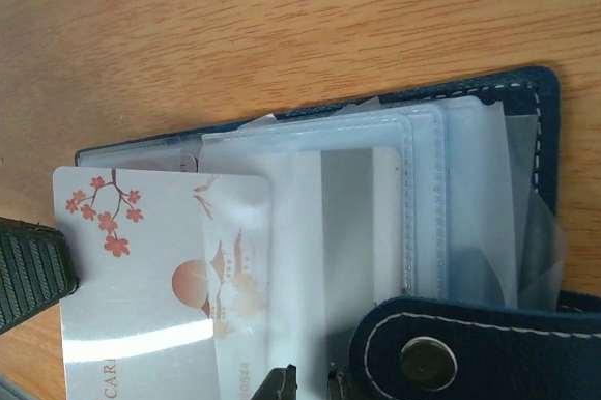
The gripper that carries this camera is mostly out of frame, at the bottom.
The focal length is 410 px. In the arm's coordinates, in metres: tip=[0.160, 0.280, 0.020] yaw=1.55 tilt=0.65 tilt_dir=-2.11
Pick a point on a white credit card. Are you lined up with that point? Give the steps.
White credit card: pixel (166, 311)
Where the gripper would land, going straight down: (316, 387)
Error right in the image: about -0.041 m
Error up in the image: about 0.015 m
Image right, in the arm's axes = (cos(yaw), sin(yaw)) = (cos(1.55), sin(1.55)) = (0.021, 1.000)
Image up, in the arm's axes = (-sin(yaw), cos(yaw)) = (-1.000, 0.021)
Move = error right * image right + error up * image up = -0.041 * (0.021, 1.000) + 0.015 * (-1.000, 0.021) = (-0.016, -0.041) m
Target = tip + move = (0.160, 0.280) + (-0.016, -0.041) = (0.144, 0.239) m
Distance to move = sqrt((-0.016)^2 + (-0.041)^2) = 0.044 m
Lined up (within 0.02 m)? 0.044 >= 0.02, so no
